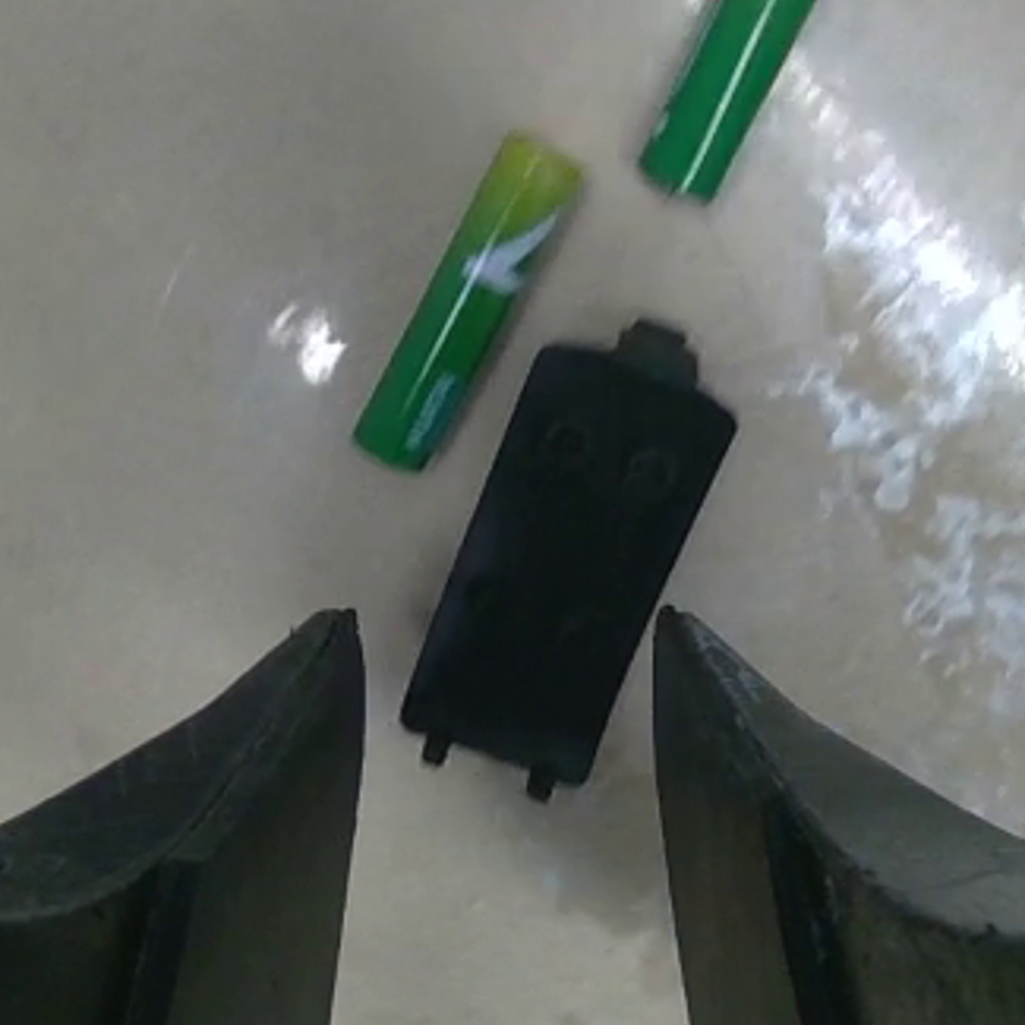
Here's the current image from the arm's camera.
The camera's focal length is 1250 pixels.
What is the distance between the camera and the green battery located at (x=531, y=184), in cm? Tell me briefly.
Roughly 14.3 centimeters from the viewpoint.
Give me a length estimate for the green battery located at (x=531, y=184). (in cm) Tell me briefly.
It's about 4.3 centimeters long.
Any idea how wide the green battery located at (x=531, y=184) is, in cm? Tell me briefly.
My estimate is 1.0 centimeters.
